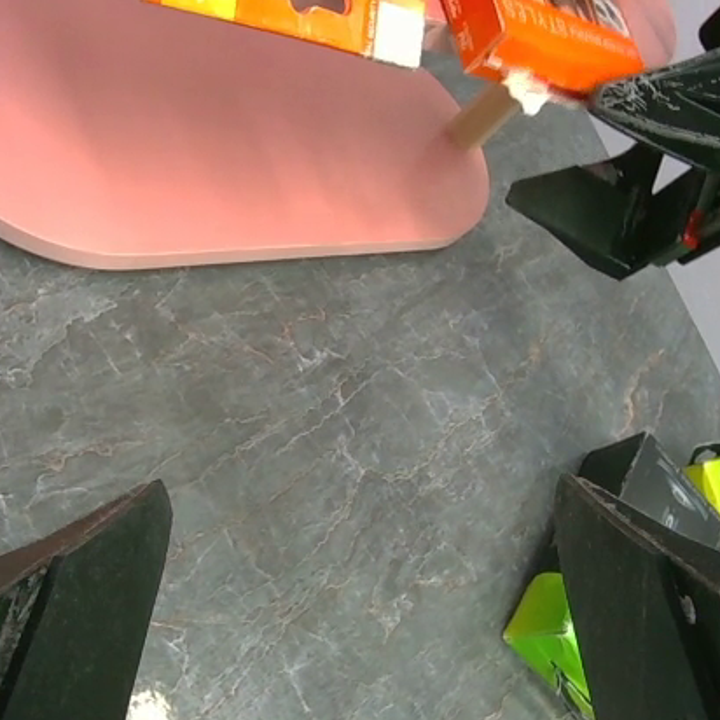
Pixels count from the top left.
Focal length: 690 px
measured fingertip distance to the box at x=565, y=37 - 21.5 cm
